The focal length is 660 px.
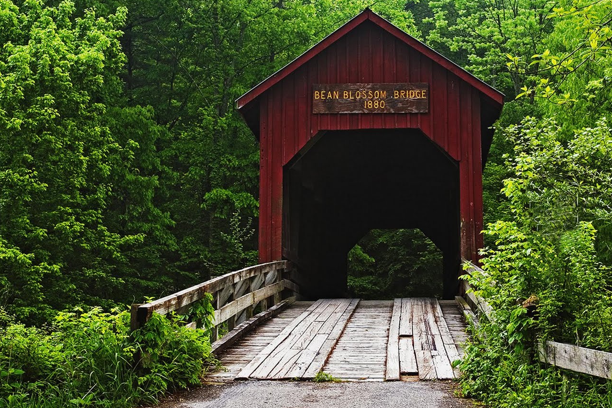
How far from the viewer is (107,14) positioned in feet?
59.2

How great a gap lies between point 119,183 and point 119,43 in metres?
3.60

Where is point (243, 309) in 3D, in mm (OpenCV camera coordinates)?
(-742, 1243, 7912)

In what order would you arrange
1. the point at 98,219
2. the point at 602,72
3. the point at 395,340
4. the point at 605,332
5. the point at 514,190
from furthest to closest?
the point at 98,219 > the point at 602,72 > the point at 395,340 > the point at 514,190 > the point at 605,332

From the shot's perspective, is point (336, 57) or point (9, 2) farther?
point (9, 2)

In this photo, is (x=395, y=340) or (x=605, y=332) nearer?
(x=605, y=332)

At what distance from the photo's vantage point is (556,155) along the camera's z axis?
6522mm

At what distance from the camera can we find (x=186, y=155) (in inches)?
760

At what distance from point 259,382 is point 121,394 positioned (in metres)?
1.09

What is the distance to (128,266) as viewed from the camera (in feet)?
58.7

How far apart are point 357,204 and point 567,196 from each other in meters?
11.9

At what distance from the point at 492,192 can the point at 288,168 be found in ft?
32.0

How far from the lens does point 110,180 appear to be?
17.2m

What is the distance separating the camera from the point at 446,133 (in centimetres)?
1052

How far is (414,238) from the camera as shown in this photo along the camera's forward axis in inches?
1040

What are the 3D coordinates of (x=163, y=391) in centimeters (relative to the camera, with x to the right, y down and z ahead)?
(-108, 142, 510)

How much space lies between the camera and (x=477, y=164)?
10444mm

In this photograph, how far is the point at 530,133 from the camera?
24.3ft

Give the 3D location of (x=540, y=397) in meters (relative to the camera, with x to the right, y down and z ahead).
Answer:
(1.57, 1.29, 4.43)

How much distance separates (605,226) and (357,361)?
6.74m

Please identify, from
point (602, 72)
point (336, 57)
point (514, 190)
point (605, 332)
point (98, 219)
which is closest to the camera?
point (605, 332)

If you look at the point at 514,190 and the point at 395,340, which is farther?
the point at 395,340

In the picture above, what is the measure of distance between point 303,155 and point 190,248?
27.4 ft
